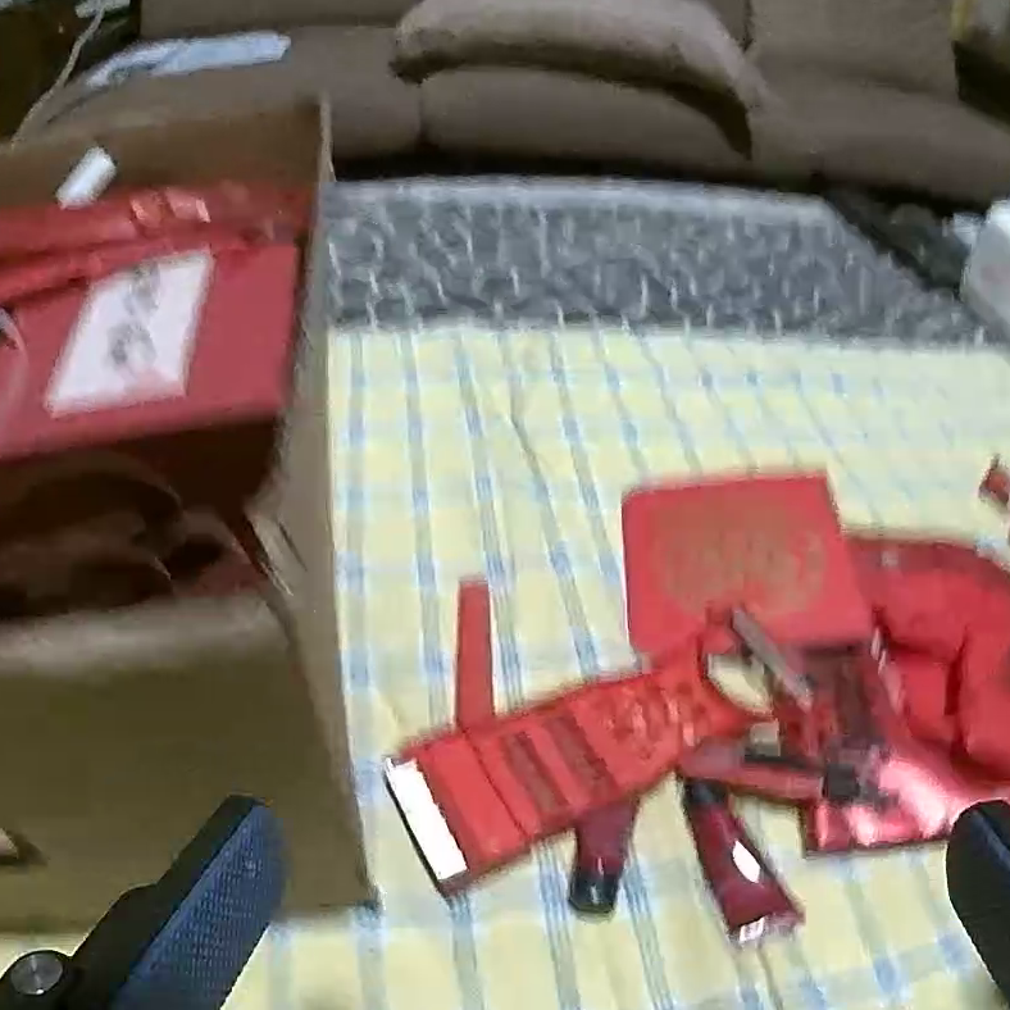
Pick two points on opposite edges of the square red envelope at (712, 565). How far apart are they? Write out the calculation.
Physical size ≈ 9.8 cm
Edge pixels: (624, 572), (852, 555)
Apparent size = √((852 − 624)² + (572 − 555)²) = 229 px
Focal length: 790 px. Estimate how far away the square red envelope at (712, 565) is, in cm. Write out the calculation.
Distance from the camera = focal length × physical size / apparent size = 790 × 9.8 / 229 = 33.8 cm
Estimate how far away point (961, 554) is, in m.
0.351
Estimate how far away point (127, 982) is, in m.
0.062
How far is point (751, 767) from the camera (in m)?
0.263
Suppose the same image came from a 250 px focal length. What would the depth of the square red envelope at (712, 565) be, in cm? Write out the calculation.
Distance from the camera = focal length × physical size / apparent size = 250 × 9.8 / 229 = 10.7 cm
